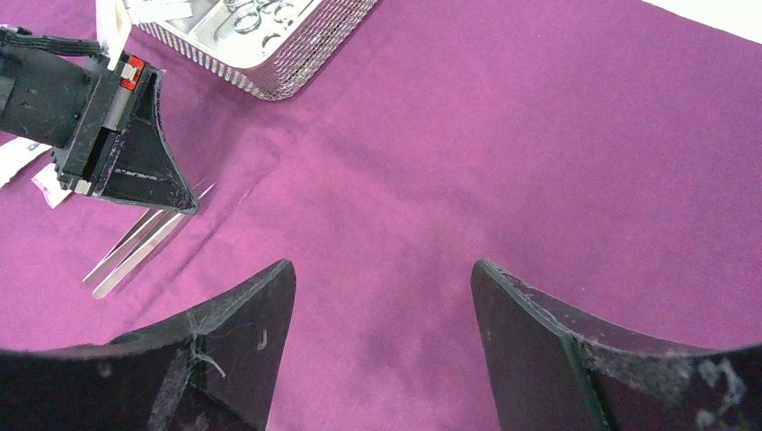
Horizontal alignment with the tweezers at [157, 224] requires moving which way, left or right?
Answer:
left
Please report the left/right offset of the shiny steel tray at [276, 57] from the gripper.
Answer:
3.6 inches left
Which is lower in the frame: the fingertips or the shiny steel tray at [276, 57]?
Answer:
the fingertips
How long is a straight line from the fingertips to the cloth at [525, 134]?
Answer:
9.3 inches
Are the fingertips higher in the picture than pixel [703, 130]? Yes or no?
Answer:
no
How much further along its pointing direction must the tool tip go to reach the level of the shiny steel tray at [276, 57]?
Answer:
9.1 inches
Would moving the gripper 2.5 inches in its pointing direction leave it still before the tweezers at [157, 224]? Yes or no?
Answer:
yes
